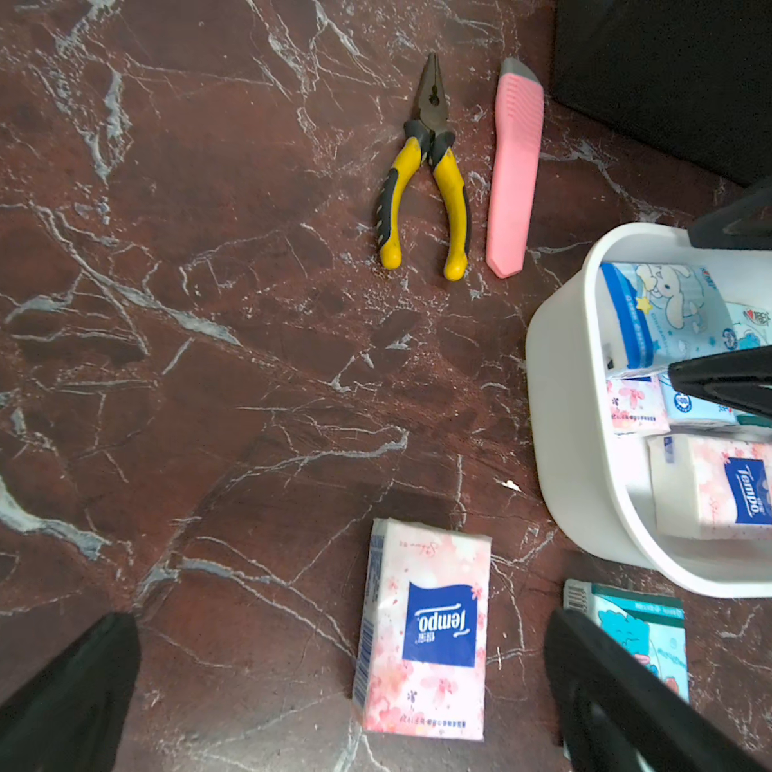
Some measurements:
**Question:** If you push the teal cartoon pack @ (644, 620) toward the centre of the photo, on which side of it are you, right or left?
**Answer:** right

**Question:** If a tool sits on the left side of the teal cartoon pack @ (644, 620) in the camera's view and pushes it sideways, will the teal cartoon pack @ (644, 620) move away from the gripper?
**Answer:** yes

